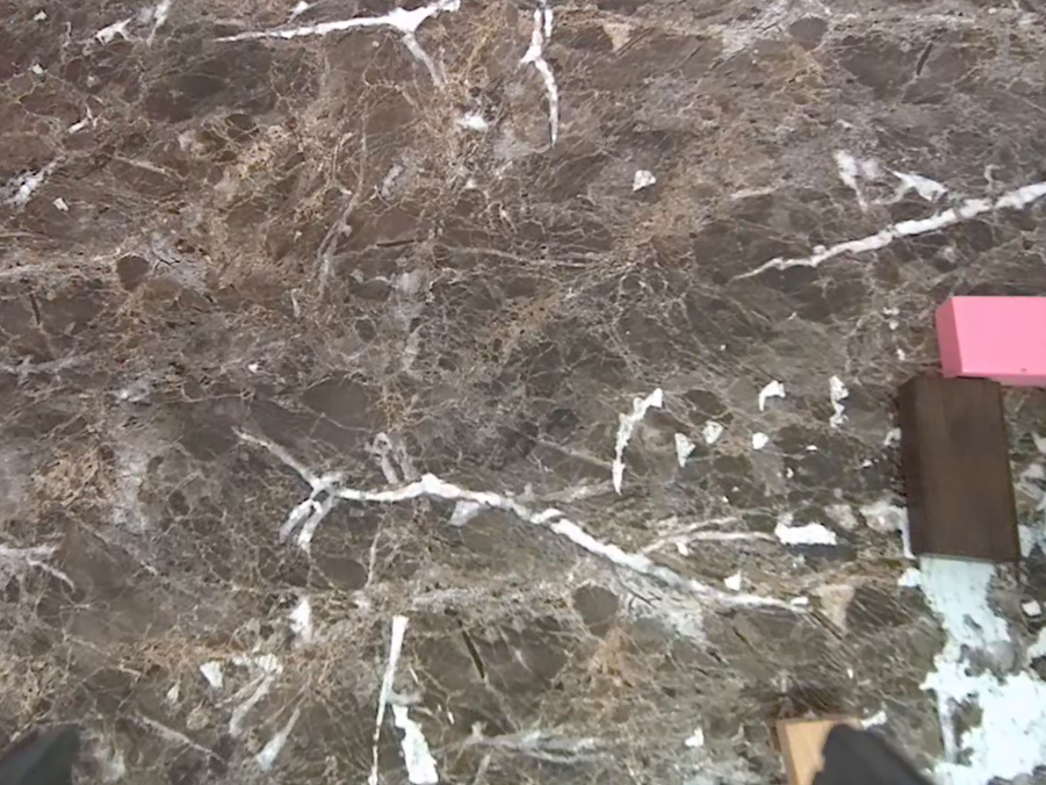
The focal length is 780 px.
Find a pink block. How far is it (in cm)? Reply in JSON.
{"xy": [1004, 339], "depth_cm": 28.7}
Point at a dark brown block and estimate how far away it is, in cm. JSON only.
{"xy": [950, 411], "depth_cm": 28.1}
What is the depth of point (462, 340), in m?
0.334
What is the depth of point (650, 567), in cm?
29.3
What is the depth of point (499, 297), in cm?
33.7
